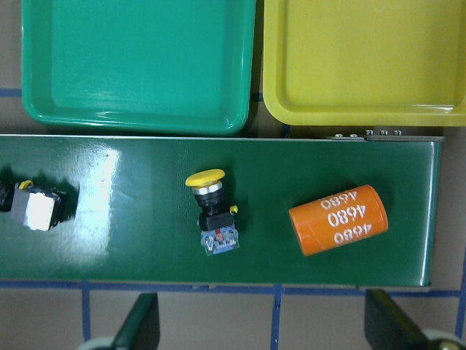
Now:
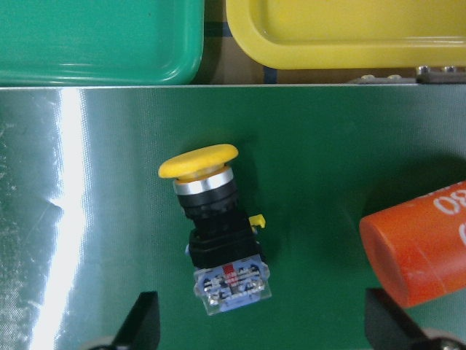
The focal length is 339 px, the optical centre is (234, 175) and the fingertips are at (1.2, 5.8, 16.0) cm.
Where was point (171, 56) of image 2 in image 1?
[228, 113]
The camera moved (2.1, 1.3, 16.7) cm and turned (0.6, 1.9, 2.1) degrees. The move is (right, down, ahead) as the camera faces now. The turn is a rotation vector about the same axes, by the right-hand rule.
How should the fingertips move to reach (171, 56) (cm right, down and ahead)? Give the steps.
Match in image 1: (228, 113)
Lens distortion: small
Without the rotation = (228, 113) rotated by (-0.6, -1.9, -2.1) degrees = (215, 117)
Disparity in y = 117 − 56 = 61 px
Pixels from centre = 117 − 175 = -58 px
Depth = (focal length × move down − pixels from centre × move ahead) / disparity = (339 × 1.3 − (-58) × 16.7) / 61 = (440.7 − (-968.6)) / 61 = 1409.3 / 61 = 23.1 cm
Right of the camera = (x − centre x) × depth / focal length = (171 − 234) × 23.1 / 339 = -4.3 cm
Down from the camera = (y − centre y) × depth / focal length = (56 − 175) × 23.1 / 339 = -8.1 cm
Offset = (right, down, depth) − fingertips = (-4.3, -8.1, 23.1) − (1.2, 5.8, 16.0) = (-5.5, -13.9, 7.1) cm
Between the fingers? no
